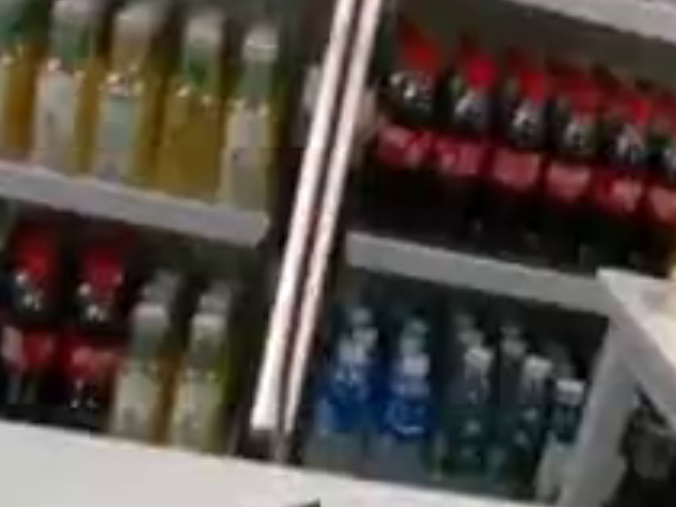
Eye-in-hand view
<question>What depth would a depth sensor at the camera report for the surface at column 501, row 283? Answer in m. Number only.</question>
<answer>1.3</answer>
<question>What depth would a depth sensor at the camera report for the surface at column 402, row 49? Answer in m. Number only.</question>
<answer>1.4</answer>
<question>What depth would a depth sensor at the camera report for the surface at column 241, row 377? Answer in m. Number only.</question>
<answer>1.4</answer>
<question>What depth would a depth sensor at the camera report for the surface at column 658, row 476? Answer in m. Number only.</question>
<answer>1.4</answer>
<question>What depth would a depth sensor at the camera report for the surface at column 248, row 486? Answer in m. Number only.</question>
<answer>0.6</answer>
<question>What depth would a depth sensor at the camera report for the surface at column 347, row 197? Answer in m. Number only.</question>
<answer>1.2</answer>
